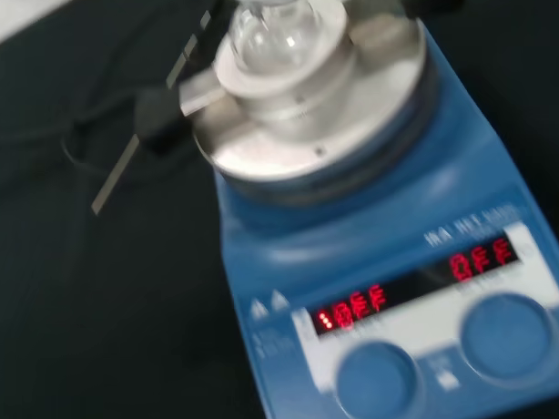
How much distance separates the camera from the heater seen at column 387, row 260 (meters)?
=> around 0.290 m
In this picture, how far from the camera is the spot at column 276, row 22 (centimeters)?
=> around 27.8 cm
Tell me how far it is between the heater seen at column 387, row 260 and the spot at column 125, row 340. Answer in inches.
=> around 7.9 in
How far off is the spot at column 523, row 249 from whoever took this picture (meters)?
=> around 0.266 m
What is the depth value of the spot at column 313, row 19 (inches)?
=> around 10.9 in
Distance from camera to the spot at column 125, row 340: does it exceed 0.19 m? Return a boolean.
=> true
